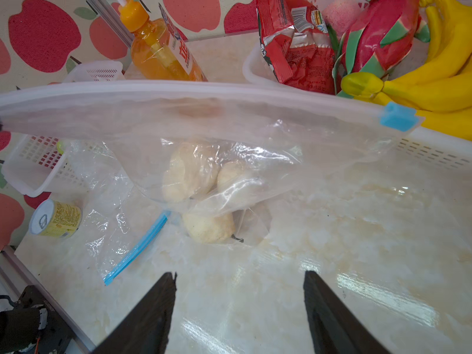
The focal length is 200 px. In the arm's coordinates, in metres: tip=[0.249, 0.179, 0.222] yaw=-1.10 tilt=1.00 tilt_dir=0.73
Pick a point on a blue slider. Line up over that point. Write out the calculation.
Blue slider: at (398, 118)
Where the gripper would land: (294, 284)
Error right in the image ≈ 0.085 m
Error up in the image ≈ 0.068 m
Image right, in the arm's axes = (cos(yaw), sin(yaw)) = (cos(-1.10), sin(-1.10)) = (0.454, -0.891)
Image up, in the arm's axes = (-sin(yaw), cos(yaw)) = (0.891, 0.454)
Move = error right × image right + error up × image up = 0.085 × (0.454, -0.891) + 0.068 × (0.891, 0.454) = (0.099, -0.045) m
Goal = tip + move = (0.249, 0.179) + (0.099, -0.045) = (0.348, 0.134) m
Distance to move = √(0.099² + (-0.045)²) = 0.109 m
Already lined up (within 0.02 m)? 0.109 ≥ 0.02, so no
